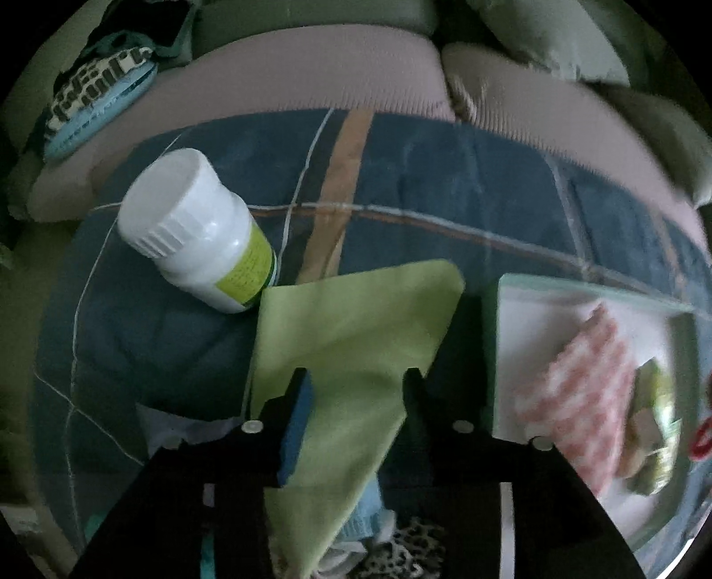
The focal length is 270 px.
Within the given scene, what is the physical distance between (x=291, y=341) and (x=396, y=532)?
0.424ft

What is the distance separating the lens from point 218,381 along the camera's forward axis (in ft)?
0.499

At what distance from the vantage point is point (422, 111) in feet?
0.895

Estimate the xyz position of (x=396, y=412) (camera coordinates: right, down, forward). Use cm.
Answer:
(2.1, 5.5, 13.2)

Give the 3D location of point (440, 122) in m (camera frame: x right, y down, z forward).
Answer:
(0.089, -0.190, 0.225)

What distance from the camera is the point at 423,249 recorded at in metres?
0.171

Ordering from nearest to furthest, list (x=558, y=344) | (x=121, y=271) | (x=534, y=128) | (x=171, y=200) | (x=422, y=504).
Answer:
(x=171, y=200)
(x=422, y=504)
(x=558, y=344)
(x=121, y=271)
(x=534, y=128)

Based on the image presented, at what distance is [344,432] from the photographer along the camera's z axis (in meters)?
0.126

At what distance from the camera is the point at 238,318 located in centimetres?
16.7

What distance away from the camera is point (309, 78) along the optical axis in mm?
290

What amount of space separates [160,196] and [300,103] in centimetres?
28.0

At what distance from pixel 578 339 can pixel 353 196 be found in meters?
0.183

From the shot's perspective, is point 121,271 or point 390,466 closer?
point 390,466

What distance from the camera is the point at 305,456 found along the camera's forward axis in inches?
4.67

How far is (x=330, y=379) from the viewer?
142mm

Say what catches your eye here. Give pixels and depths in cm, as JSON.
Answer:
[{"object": "light green cloth", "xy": [351, 339], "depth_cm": 15.4}, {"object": "blue plaid blanket", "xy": [445, 187], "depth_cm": 18.8}, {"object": "tray", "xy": [507, 321], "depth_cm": 15.3}, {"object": "striped cloth", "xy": [583, 383], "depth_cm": 11.1}]

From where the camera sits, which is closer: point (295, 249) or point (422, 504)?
point (422, 504)

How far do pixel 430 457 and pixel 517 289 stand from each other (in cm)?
11.9
